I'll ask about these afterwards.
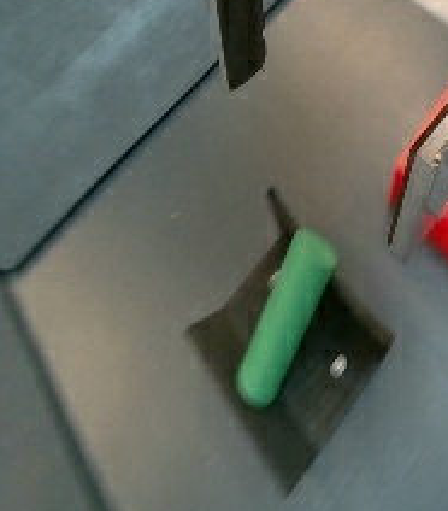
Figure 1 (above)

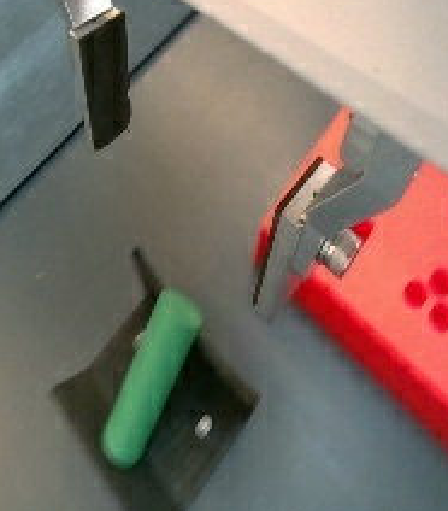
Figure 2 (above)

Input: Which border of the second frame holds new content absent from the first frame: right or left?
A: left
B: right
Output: B
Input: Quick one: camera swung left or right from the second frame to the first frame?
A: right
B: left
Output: B
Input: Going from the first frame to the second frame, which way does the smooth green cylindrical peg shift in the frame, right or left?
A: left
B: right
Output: A
